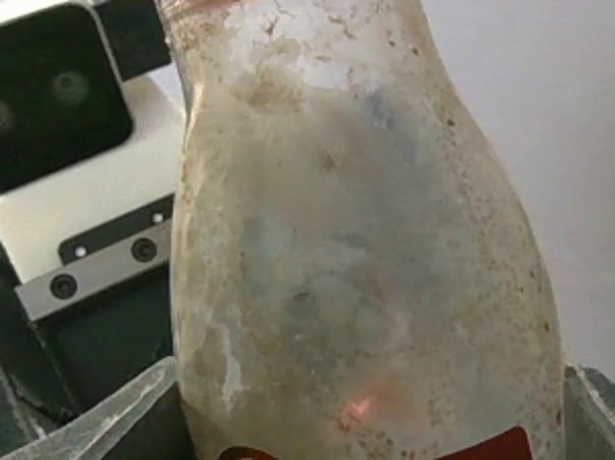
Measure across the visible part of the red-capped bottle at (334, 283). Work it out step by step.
True size ≈ 5.0 cm
Endpoints: (173, 307), (537, 253)
Apparent size = √((537 - 173)² + (307 - 253)²) = 368 px
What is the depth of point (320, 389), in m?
0.109
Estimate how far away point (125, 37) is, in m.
0.206
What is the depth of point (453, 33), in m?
0.644
